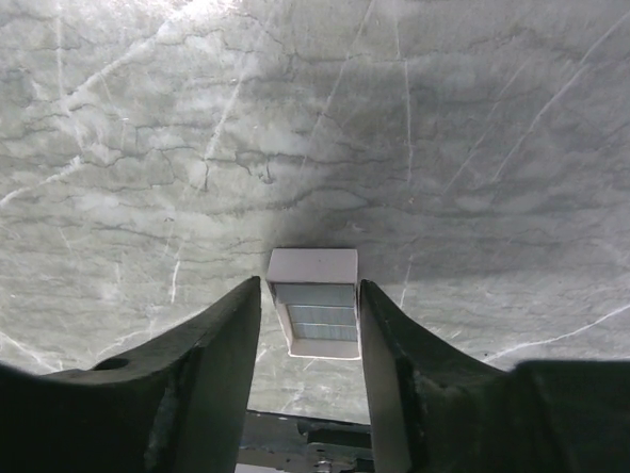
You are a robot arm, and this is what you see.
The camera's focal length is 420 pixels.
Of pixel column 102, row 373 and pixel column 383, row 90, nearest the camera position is pixel column 102, row 373.
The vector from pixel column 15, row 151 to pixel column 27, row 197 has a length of 2.1cm.
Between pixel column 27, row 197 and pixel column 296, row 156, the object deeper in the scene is pixel column 27, row 197.
